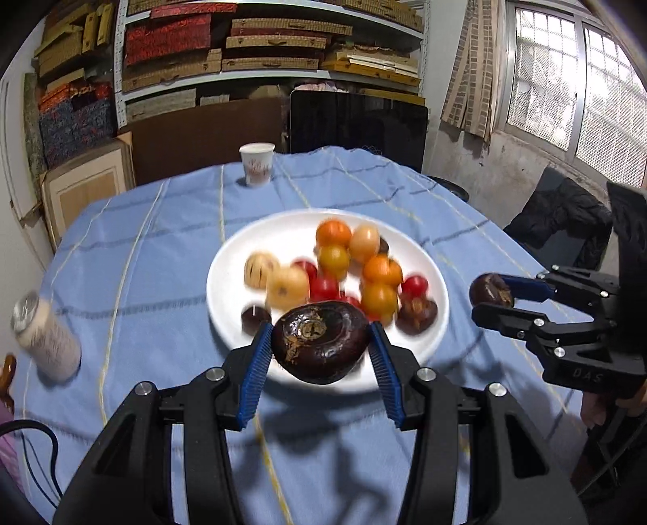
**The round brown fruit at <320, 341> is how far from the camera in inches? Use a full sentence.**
The range from the camera to the round brown fruit at <320, 341> is 4.1 in.

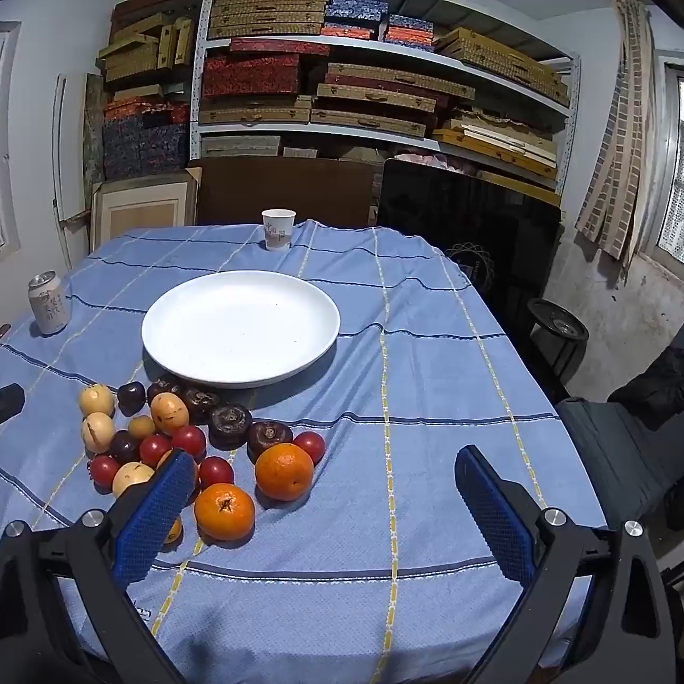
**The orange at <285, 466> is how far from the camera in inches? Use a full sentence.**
The range from the camera to the orange at <285, 466> is 9.3 in.

